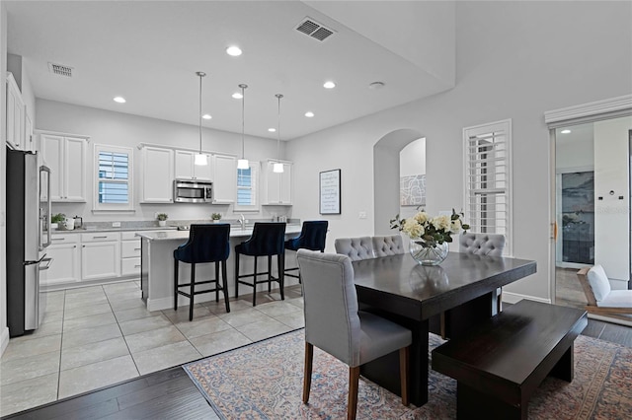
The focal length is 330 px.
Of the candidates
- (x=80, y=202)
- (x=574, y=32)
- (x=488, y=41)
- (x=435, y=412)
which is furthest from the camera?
(x=80, y=202)

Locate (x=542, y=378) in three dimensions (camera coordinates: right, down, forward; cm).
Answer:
(117, 87, 168)

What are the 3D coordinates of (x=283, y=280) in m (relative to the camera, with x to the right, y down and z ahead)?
(-0.45, 0.99, 4.59)

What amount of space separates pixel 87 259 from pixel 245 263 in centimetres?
259

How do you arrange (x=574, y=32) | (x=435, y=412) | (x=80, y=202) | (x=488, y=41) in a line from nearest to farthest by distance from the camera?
1. (x=435, y=412)
2. (x=574, y=32)
3. (x=488, y=41)
4. (x=80, y=202)

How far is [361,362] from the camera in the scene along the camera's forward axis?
1767mm

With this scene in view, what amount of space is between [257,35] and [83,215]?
4.29 metres

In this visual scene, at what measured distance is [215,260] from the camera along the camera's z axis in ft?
12.0

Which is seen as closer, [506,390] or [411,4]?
[506,390]

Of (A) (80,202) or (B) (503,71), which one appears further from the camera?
(A) (80,202)

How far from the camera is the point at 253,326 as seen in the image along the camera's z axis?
3316 mm

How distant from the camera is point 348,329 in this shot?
175 centimetres

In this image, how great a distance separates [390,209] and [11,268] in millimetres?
5253

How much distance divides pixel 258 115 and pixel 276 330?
158 inches

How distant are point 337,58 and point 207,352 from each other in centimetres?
326

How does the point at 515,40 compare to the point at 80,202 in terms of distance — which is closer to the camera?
the point at 515,40

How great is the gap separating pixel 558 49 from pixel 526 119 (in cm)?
79

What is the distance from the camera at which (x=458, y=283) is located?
2.00 metres

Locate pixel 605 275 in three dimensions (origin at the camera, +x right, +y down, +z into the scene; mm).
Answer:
(3465, 785, 3898)

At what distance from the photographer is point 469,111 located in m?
4.47

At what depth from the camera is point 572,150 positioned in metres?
3.93

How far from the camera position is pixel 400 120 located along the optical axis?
5348mm

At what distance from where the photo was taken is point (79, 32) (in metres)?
3.11
